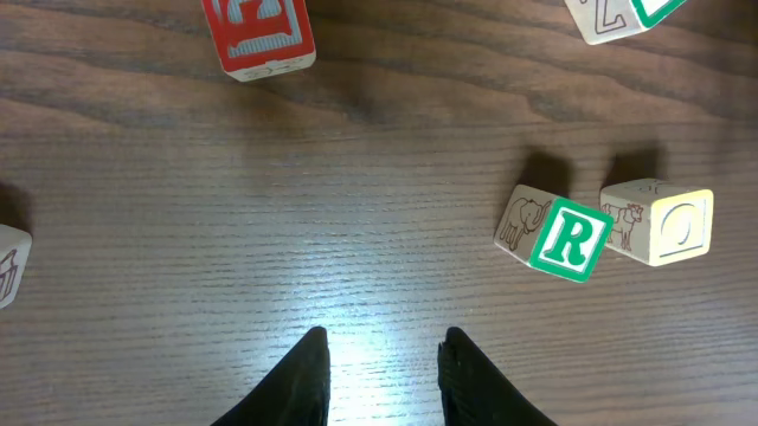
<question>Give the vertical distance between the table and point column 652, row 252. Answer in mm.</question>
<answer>Approximately 30 mm</answer>
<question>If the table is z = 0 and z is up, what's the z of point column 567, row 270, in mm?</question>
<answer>Approximately 30 mm</answer>
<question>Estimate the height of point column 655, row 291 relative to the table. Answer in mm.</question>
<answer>Approximately 0 mm</answer>
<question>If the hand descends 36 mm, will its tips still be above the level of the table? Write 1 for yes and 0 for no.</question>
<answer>1</answer>
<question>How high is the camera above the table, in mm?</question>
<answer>Approximately 159 mm</answer>
